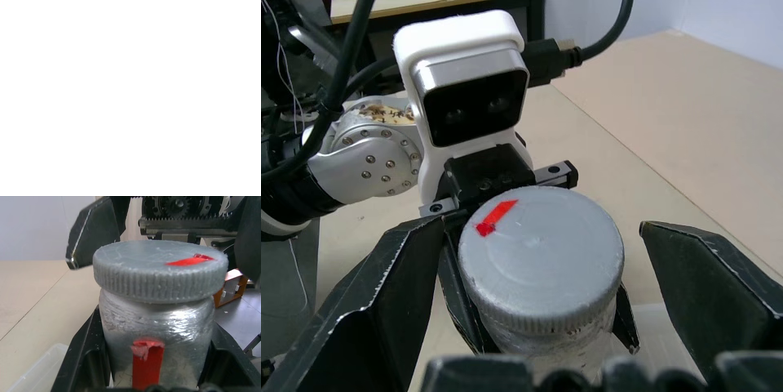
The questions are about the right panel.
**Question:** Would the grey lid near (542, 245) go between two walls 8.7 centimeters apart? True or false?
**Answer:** true

